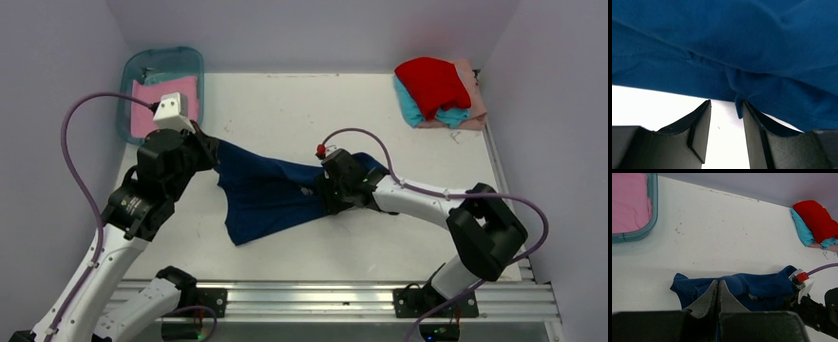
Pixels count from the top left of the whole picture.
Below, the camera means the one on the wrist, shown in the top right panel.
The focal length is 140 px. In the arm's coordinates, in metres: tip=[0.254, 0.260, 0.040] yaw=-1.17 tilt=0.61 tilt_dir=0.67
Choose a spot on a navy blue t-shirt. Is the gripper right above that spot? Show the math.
Navy blue t-shirt: at (717, 42)
Where the gripper would land: (729, 97)
Gap right in the image ≈ 0.004 m
Gap up in the image ≈ 0.063 m
Image right, in the arm's axes = (cos(yaw), sin(yaw)) = (cos(-1.17), sin(-1.17)) = (0.390, -0.921)
Image up, in the arm's axes = (-sin(yaw), cos(yaw)) = (0.921, 0.390)
Move = gap right × image right + gap up × image up = 0.004 × (0.390, -0.921) + 0.063 × (0.921, 0.390) = (0.060, 0.021) m
New position = tip + move = (0.254, 0.260) + (0.060, 0.021) = (0.314, 0.281) m
Length of the move = √(0.060² + 0.021²) = 0.064 m
Lined up (within 0.02 m)? 0.064 ≥ 0.02, so no
